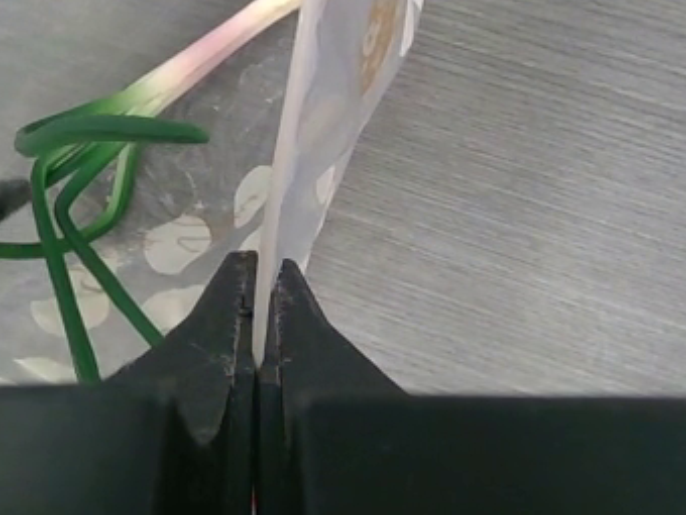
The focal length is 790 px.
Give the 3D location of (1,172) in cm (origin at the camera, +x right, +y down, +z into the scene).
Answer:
(-15.5, -3.8, 34.4)

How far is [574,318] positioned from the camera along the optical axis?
0.341 metres

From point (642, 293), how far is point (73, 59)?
0.263 meters

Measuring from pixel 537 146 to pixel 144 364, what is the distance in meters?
0.269

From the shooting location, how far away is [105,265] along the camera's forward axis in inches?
13.70

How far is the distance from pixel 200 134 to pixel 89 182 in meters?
0.054

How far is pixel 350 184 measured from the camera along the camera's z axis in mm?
339

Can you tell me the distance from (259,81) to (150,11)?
5.8cm

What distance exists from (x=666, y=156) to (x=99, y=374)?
0.854 ft

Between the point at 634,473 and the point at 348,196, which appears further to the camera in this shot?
the point at 348,196

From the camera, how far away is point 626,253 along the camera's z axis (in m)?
0.335

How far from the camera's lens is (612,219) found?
334 millimetres

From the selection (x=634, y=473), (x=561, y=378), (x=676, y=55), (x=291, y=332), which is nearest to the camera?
(x=634, y=473)

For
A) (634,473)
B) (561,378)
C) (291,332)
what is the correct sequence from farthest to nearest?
(561,378) → (291,332) → (634,473)

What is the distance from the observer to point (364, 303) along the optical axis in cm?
34.6

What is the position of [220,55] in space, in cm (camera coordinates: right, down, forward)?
(-5.2, -8.6, 32.8)

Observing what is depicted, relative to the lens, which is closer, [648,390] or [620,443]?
[620,443]

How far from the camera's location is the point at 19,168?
0.343m

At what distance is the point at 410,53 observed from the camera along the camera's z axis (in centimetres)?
32.9

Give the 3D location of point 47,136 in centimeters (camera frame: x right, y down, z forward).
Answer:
(-12.9, -5.3, 33.3)

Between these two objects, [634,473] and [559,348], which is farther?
[559,348]

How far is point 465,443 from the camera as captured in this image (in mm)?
34

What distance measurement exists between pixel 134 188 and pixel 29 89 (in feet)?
0.215
